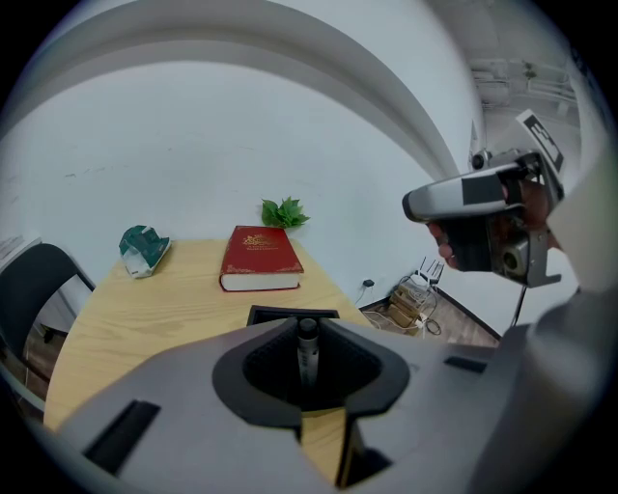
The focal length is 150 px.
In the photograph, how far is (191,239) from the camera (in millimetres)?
429

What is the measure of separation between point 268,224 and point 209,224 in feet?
0.696

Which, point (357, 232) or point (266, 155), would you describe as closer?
point (266, 155)

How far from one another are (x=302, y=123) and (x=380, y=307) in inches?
67.68

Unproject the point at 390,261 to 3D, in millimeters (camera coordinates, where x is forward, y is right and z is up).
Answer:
(1134, 683, -126)

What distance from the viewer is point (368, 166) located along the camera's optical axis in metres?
0.619

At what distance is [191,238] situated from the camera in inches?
16.87

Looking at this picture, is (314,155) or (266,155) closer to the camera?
(266,155)

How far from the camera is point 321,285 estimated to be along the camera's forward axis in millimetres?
374

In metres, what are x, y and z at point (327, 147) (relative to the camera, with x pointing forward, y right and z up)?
(0.501, 0.071, 0.390)

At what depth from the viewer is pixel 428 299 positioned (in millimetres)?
1298

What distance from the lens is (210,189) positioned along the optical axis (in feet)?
1.306

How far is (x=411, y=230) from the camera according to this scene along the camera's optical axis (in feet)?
3.544

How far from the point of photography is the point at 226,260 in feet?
0.980

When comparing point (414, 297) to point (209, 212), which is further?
point (414, 297)

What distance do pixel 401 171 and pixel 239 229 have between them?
0.918m

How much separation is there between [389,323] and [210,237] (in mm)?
1640
